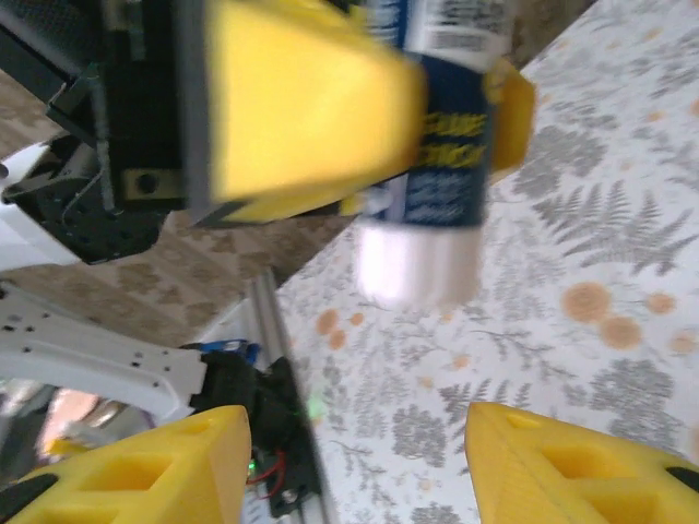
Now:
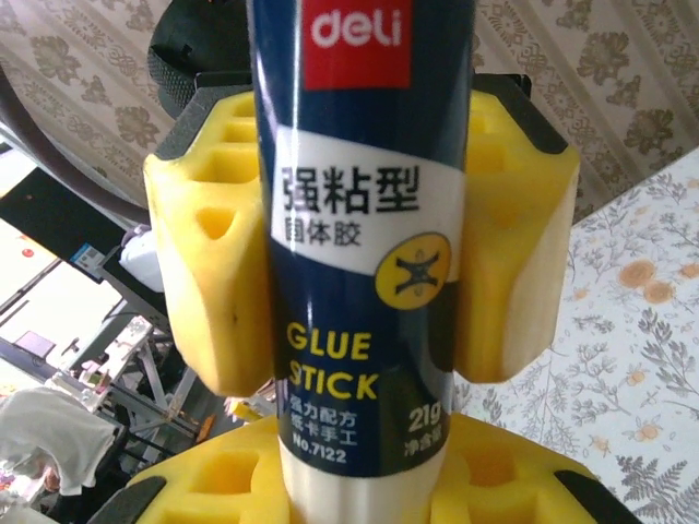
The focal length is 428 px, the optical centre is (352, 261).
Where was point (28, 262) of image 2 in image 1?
out of view
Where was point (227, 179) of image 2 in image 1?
out of view
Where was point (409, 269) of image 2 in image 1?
moved
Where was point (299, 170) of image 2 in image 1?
moved
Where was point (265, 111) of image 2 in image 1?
moved
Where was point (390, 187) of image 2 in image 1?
moved
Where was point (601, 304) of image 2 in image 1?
hidden
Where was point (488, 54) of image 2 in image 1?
hidden
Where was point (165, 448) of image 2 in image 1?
out of view
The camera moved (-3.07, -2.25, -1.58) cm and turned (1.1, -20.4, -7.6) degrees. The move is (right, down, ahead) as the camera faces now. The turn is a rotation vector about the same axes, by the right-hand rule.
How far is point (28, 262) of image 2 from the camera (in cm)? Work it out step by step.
Match in image 1: out of view, so can't triangulate
Estimated depth ≈ 320.6 cm
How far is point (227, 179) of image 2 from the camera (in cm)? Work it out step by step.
Match in image 1: out of view, so can't triangulate
Estimated depth ≈ 6.8 cm
